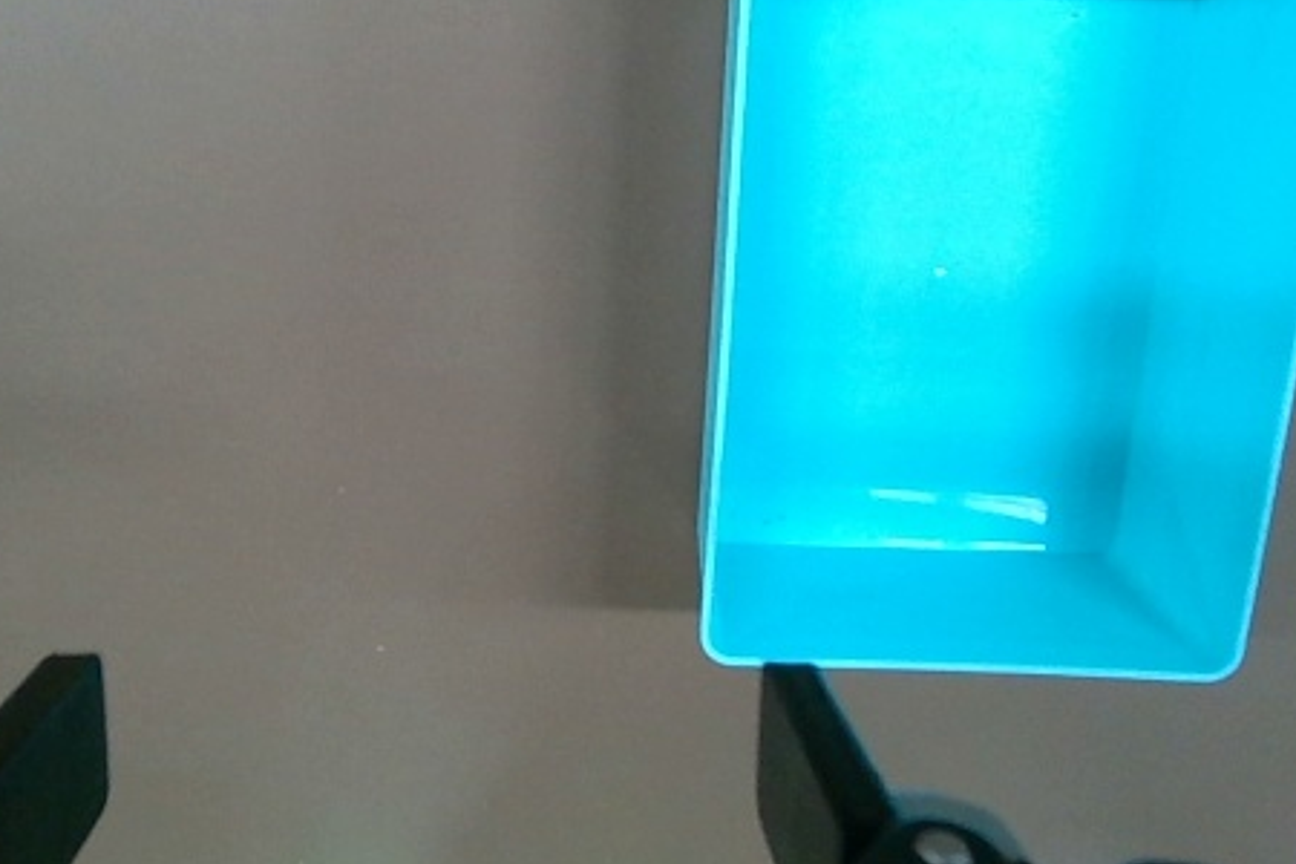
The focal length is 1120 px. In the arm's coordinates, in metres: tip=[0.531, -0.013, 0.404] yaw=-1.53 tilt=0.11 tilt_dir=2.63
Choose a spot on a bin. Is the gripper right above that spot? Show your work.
Bin: pixel (727, 306)
Spot straight below the gripper: (533, 230)
Offset right in the picture ≈ 0.083 m
Offset up in the picture ≈ -0.016 m
Picture right, in the arm's axes = (cos(yaw), sin(yaw)) = (cos(-1.53), sin(-1.53)) = (0.041, -0.999)
Picture up, in the arm's axes = (-sin(yaw), cos(yaw)) = (0.999, 0.041)
Move = offset right * picture right + offset up * picture up = 0.083 * (0.041, -0.999) + (-0.016) * (0.999, 0.041) = (-0.013, -0.084) m
New position = tip + move = (0.531, -0.013) + (-0.013, -0.084) = (0.518, -0.097) m
Length of the move = sqrt((-0.013)^2 + (-0.084)^2) = 0.085 m
Lined up (within 0.02 m)? 0.085 >= 0.02, so no
